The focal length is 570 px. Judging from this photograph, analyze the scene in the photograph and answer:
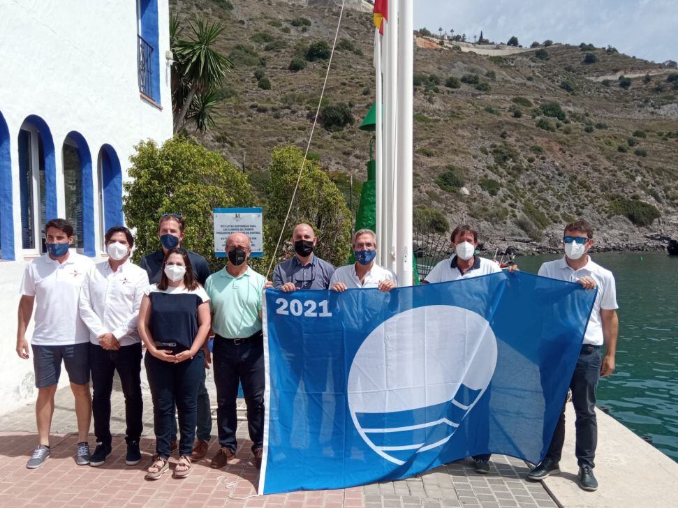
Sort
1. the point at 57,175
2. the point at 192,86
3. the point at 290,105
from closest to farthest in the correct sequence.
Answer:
the point at 57,175 → the point at 192,86 → the point at 290,105

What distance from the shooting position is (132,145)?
10.3 m

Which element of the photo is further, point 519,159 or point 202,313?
point 519,159

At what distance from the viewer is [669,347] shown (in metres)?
16.1

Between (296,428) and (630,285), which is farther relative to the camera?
(630,285)

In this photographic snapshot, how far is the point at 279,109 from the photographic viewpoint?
65986mm

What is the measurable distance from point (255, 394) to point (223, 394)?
0.29 meters

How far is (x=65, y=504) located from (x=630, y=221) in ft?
228

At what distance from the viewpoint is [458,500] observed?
431cm

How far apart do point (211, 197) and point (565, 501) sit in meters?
6.93

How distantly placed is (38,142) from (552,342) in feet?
22.6

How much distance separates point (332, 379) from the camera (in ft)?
15.5

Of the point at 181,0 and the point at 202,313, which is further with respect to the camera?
the point at 181,0

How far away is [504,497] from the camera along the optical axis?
4371 millimetres

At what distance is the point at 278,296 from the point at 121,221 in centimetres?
615

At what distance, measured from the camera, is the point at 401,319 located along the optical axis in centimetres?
478

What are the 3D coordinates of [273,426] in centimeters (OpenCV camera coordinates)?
(-53, 140, 463)

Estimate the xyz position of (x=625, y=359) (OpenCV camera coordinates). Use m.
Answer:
(7.38, 2.71, 14.81)

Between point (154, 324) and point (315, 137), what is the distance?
197 feet

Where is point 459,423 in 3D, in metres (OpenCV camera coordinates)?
(1.01, 1.44, 4.83)

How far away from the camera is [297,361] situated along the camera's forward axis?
15.6 ft

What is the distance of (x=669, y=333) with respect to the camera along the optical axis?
1806 centimetres

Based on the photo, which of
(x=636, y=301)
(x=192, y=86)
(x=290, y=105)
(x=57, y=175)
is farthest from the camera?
(x=290, y=105)
